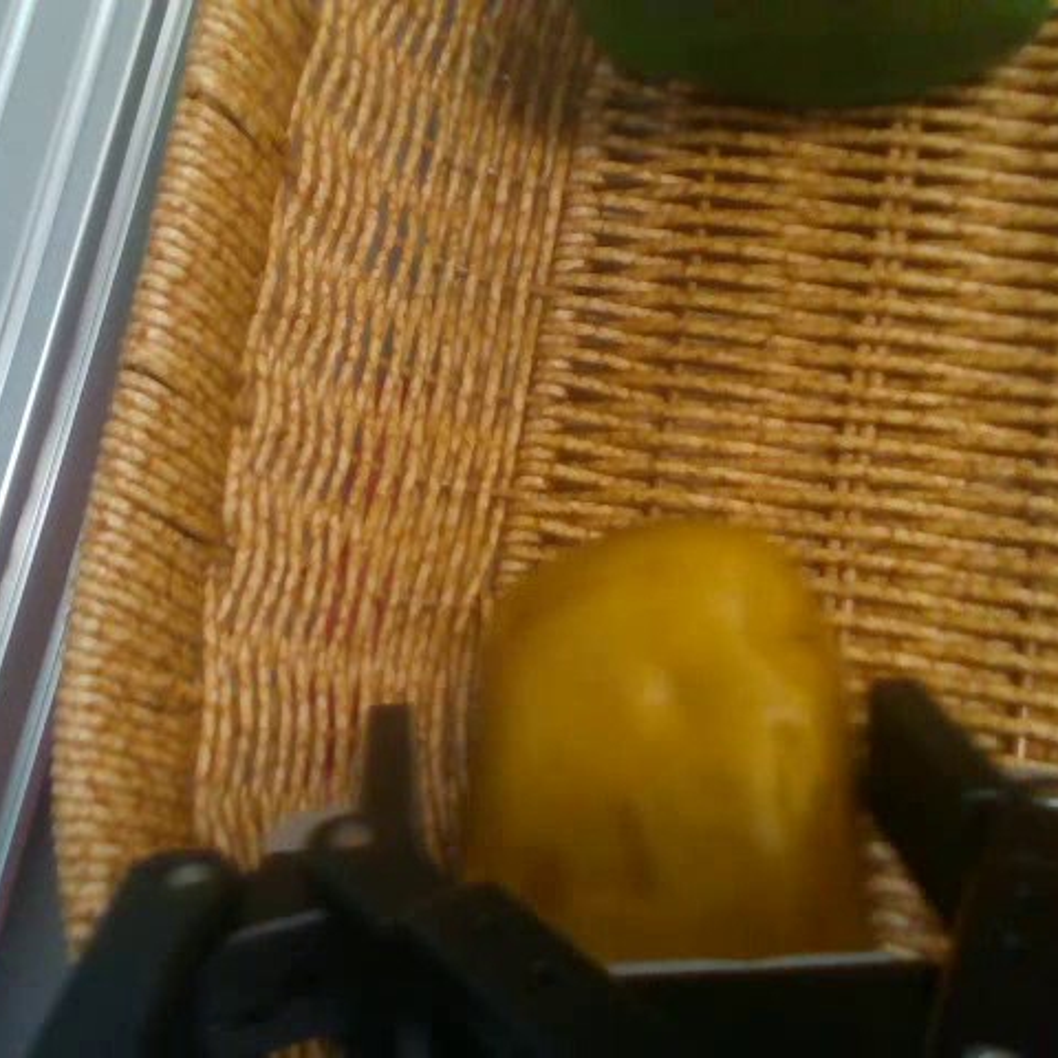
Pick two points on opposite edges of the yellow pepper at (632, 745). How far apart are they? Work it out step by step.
Physical size: about 5.7 cm
Endpoints: (469, 759), (853, 727)
Apparent size = sqrt((853 - 469)^2 + (759 - 727)^2) = 385 px
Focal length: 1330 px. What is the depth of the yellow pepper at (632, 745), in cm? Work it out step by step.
Distance = focal length * physical size / apparent size = 1330 * 5.7 / 385 = 19.7 cm
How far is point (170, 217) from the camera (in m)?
0.222
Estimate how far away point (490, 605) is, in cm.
24.2
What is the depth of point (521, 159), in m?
0.259
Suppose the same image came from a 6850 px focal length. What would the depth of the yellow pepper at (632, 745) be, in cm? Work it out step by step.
Distance = focal length * physical size / apparent size = 6850 * 5.7 / 385 = 101.4 cm
